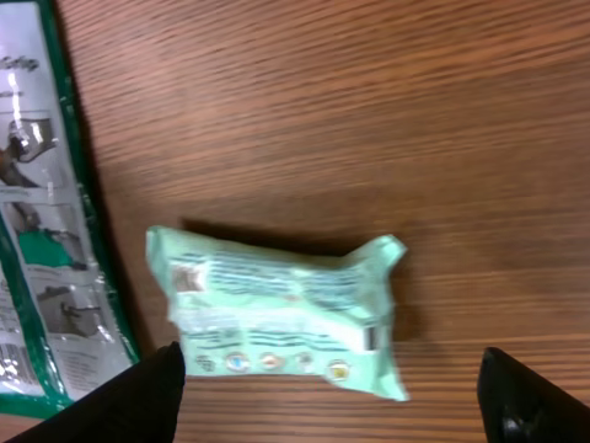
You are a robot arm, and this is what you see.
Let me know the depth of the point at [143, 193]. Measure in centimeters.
21.9 cm

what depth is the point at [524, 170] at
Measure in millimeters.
153 mm

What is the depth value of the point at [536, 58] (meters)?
0.139 m

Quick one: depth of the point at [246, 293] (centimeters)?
18.6 cm

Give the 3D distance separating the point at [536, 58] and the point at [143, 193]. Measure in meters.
0.193 m

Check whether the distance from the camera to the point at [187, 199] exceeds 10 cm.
Yes

